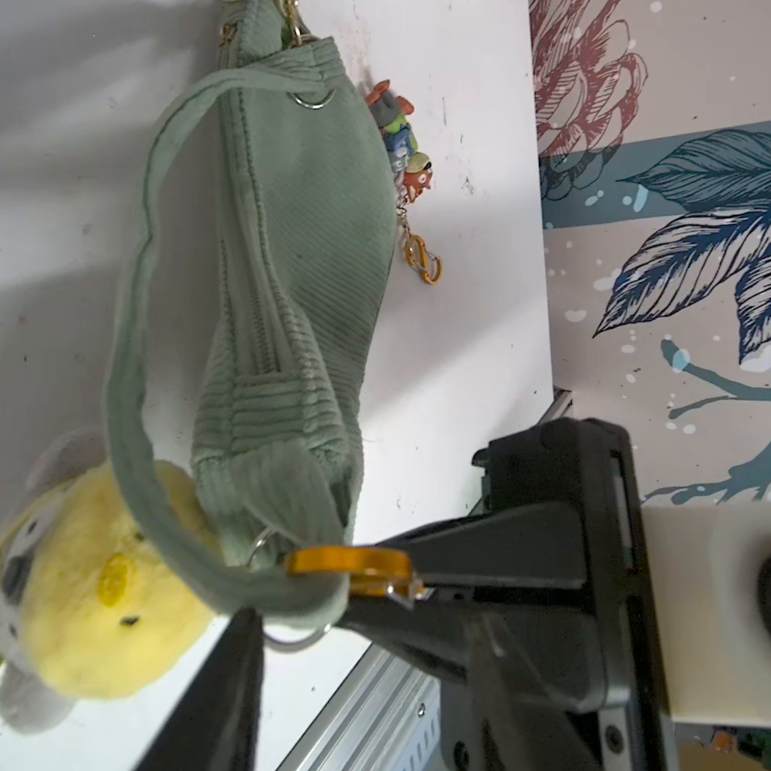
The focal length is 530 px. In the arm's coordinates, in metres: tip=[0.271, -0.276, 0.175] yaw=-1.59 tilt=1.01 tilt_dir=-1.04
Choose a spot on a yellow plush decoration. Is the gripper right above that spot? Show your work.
Yellow plush decoration: at (85, 610)
Where the gripper would land: (152, 543)
Offset right in the image ≈ -0.014 m
Offset up in the image ≈ -0.012 m
Image right, in the arm's axes = (cos(yaw), sin(yaw)) = (cos(-1.59), sin(-1.59)) = (-0.019, -1.000)
Image up, in the arm's axes = (-sin(yaw), cos(yaw)) = (1.000, -0.019)
Move = offset right * image right + offset up * image up = -0.014 * (-0.019, -1.000) + (-0.012) * (1.000, -0.019) = (-0.012, 0.014) m
Target = tip + move = (0.271, -0.276) + (-0.012, 0.014) = (0.259, -0.262) m
Distance to move = sqrt((-0.012)^2 + 0.014^2) = 0.018 m
Lined up (within 0.02 m)? 0.018 < 0.02, so yes
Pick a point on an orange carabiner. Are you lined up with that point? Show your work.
Orange carabiner: at (349, 563)
Where the gripper would land: (152, 543)
Offset right in the image ≈ 0.015 m
Offset up in the image ≈ 0.003 m
Image right, in the arm's axes = (cos(yaw), sin(yaw)) = (cos(-1.59), sin(-1.59)) = (-0.019, -1.000)
Image up, in the arm's axes = (-sin(yaw), cos(yaw)) = (1.000, -0.019)
Move = offset right * image right + offset up * image up = 0.015 * (-0.019, -1.000) + 0.003 * (1.000, -0.019) = (0.003, -0.015) m
Target = tip + move = (0.271, -0.276) + (0.003, -0.015) = (0.274, -0.291) m
Distance to move = sqrt(0.003^2 + (-0.015)^2) = 0.015 m
Lined up (within 0.02 m)? 0.015 < 0.02, so yes
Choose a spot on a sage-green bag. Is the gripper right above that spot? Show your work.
Sage-green bag: at (305, 220)
Where the gripper would land: (152, 543)
Offset right in the image ≈ 0.083 m
Offset up in the image ≈ 0.095 m
Image right, in the arm's axes = (cos(yaw), sin(yaw)) = (cos(-1.59), sin(-1.59)) = (-0.019, -1.000)
Image up, in the arm's axes = (-sin(yaw), cos(yaw)) = (1.000, -0.019)
Move = offset right * image right + offset up * image up = 0.083 * (-0.019, -1.000) + 0.095 * (1.000, -0.019) = (0.093, -0.085) m
Target = tip + move = (0.271, -0.276) + (0.093, -0.085) = (0.364, -0.361) m
Distance to move = sqrt(0.093^2 + (-0.085)^2) = 0.126 m
Lined up (within 0.02 m)? 0.126 >= 0.02, so no
